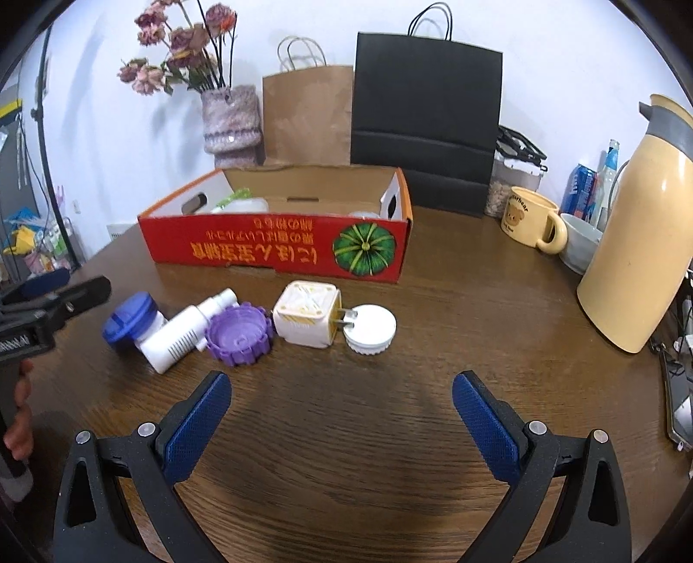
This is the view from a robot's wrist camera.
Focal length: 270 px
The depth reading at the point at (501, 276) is 28.0 cm.
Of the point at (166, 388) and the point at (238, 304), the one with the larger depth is the point at (238, 304).
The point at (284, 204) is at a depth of 43.4 cm.
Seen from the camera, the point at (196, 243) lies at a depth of 26.4 cm.
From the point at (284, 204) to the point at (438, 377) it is 37.5 cm.
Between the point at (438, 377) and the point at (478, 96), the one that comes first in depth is the point at (438, 377).
